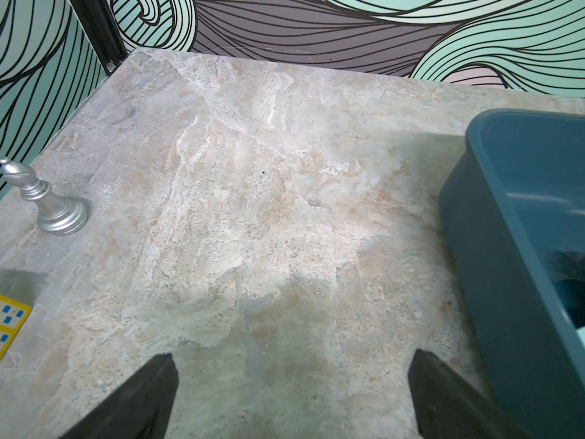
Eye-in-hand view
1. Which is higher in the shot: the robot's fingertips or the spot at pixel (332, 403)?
the robot's fingertips
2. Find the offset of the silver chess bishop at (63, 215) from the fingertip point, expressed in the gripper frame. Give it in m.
0.163 to the left, 0.013 up, 0.095 forward
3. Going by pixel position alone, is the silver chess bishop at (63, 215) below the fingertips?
no
